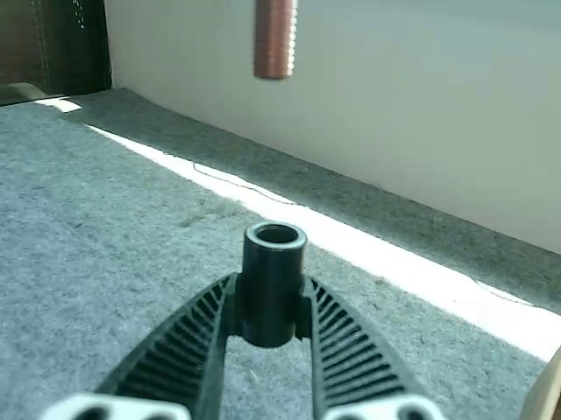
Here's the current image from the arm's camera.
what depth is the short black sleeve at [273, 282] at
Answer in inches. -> 5 inches
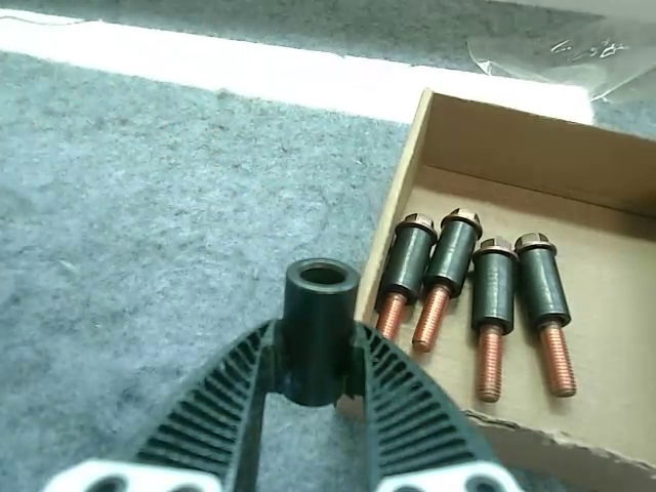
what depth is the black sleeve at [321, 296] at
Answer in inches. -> 4 inches
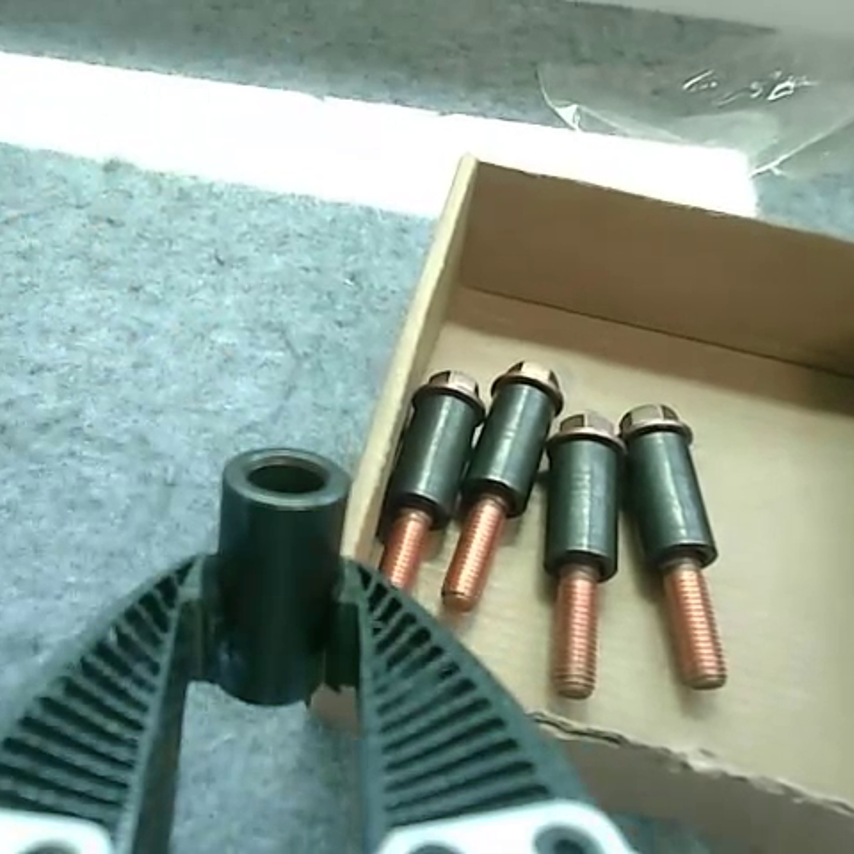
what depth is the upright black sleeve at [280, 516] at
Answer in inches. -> 4 inches
